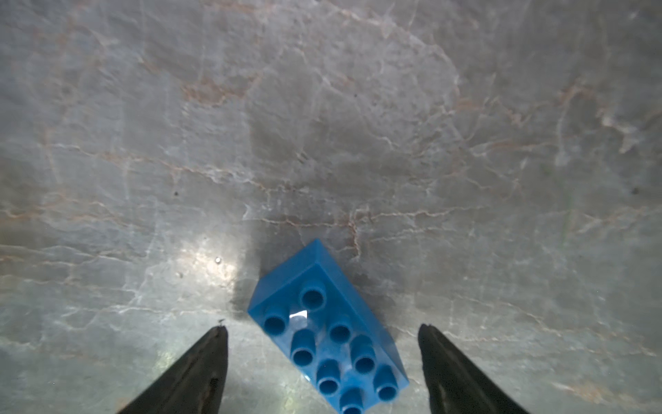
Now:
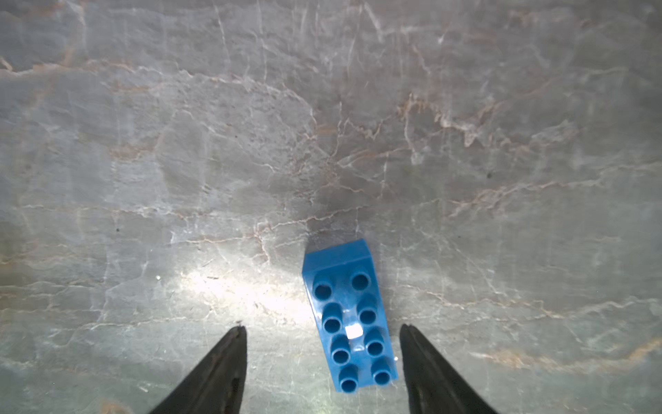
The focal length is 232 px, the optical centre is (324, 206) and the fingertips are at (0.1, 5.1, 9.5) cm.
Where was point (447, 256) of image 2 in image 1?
[560, 276]
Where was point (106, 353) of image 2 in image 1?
[133, 343]
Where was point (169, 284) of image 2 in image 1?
[230, 269]
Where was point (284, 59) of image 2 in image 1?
[441, 3]
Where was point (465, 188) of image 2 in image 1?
[604, 202]
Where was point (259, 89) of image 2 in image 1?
[399, 38]
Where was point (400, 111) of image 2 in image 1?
[561, 98]
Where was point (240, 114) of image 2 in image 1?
[368, 66]
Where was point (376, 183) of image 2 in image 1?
[508, 181]
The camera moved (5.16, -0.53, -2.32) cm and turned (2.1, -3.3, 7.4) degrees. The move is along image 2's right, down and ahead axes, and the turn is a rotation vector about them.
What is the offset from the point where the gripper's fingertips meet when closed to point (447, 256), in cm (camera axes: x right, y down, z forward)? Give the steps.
Same point in image 1: (560, 276)
Lens distortion: small
Corrected for the turn = (560, 276) rotated by (-2.1, 3.3, -7.4) degrees = (600, 256)
Shift in x = 600 - 447 = 153 px
Pixels from centre = 600 - 324 = 276 px
Depth = (focal length * move right - pixels from centre * move ahead) / shift = (232 * 5.16 - 276 * (-2.32)) / 153 = (1197.12 - (-640.32)) / 153 = 1837.44 / 153 = 12.0 cm
Right of the camera: about 6.4 cm
Down from the camera: about 2.4 cm
From the fingertips = (right, down, depth) - fingertips = (6.4, 2.4, 12.0) - (0.1, 5.1, 9.5) = (6.3, -2.7, 2.5) cm
Between the fingers? no
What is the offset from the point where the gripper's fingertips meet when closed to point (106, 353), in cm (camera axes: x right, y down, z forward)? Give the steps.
Same point in image 1: (133, 343)
Lens distortion: small
Corrected for the turn = (133, 343) rotated by (-2.1, 3.3, -7.4) degrees = (169, 371)
Shift in x = 169 - 106 = 63 px
Pixels from centre = 169 - 324 = -155 px
Depth = (focal length * move right - pixels from centre * move ahead) / shift = (232 * 5.16 - (-155) * (-2.32)) / 63 = (1197.12 - 359.6) / 63 = 837.52 / 63 = 13.3 cm
Right of the camera: about -12.5 cm
Down from the camera: about 7.9 cm
From the fingertips = (right, down, depth) - fingertips = (-12.5, 7.9, 13.3) - (0.1, 5.1, 9.5) = (-12.6, 2.8, 3.8) cm
Between the fingers? no
